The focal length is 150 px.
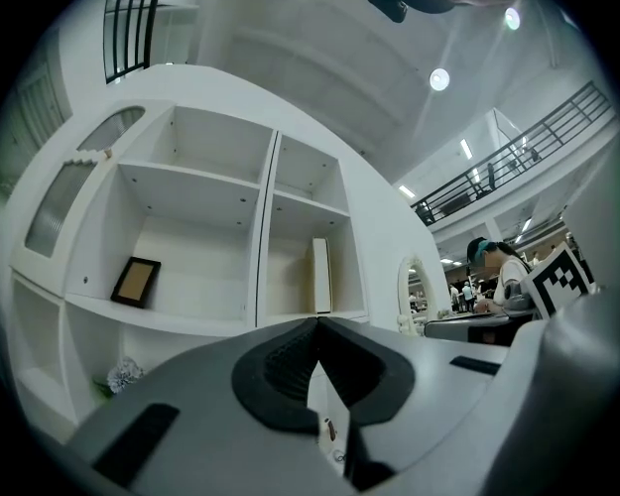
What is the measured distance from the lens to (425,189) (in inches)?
166.49

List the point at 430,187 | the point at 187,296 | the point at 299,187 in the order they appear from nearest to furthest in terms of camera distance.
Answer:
the point at 187,296
the point at 299,187
the point at 430,187

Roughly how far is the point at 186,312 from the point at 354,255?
0.522 metres

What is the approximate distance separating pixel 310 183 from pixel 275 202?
37.4cm

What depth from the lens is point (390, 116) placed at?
304.1cm

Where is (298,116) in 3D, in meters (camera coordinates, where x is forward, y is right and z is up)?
(1.076, -0.111, 1.171)

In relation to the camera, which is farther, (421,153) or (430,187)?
(430,187)

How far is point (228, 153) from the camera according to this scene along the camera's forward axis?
50.1 centimetres

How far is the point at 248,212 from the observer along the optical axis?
416 millimetres

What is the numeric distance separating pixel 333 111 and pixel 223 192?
14.936 ft

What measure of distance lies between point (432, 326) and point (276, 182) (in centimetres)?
74.1

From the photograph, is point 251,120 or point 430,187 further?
point 430,187

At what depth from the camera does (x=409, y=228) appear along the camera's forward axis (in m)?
1.331

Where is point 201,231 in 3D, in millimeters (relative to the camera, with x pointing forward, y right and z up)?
(441, -364, 55)

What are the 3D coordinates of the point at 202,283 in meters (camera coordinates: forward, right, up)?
(0.396, -0.327, -0.108)

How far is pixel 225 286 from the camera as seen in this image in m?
0.426

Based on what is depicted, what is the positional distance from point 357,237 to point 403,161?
537.5cm

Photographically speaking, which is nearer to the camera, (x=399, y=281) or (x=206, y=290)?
(x=206, y=290)

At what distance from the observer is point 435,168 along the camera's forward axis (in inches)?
145.71

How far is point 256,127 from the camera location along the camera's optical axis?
17.04 inches

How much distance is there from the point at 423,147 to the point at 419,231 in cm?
418.5

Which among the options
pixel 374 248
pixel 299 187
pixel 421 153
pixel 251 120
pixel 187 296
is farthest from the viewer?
pixel 421 153

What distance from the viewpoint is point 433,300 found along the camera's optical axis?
3.260ft
